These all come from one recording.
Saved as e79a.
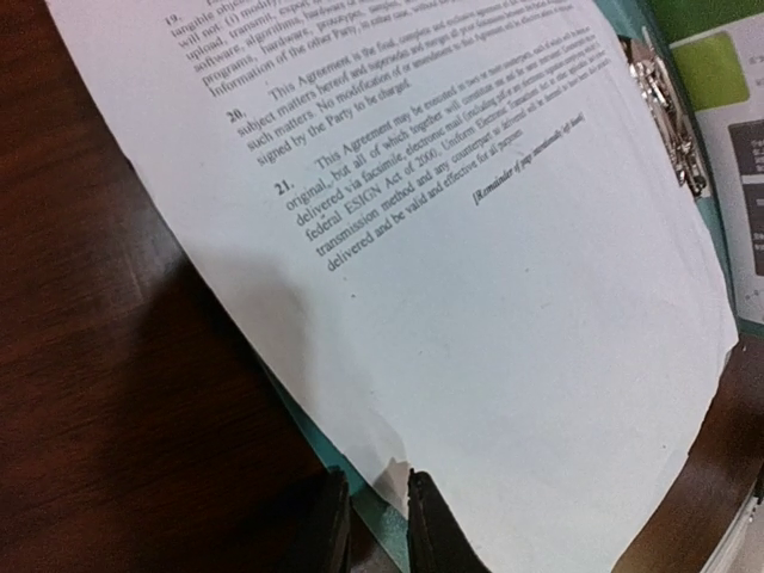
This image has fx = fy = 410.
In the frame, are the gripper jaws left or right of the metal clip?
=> left
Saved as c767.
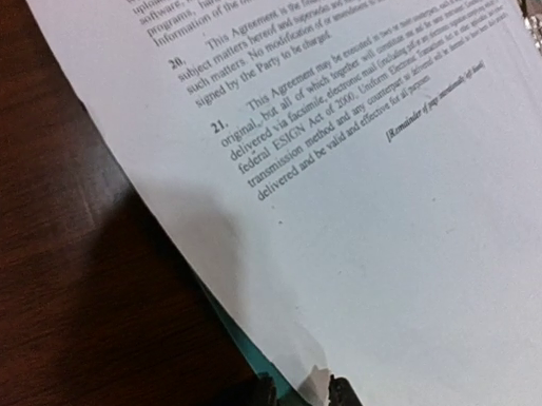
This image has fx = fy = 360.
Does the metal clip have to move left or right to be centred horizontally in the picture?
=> left
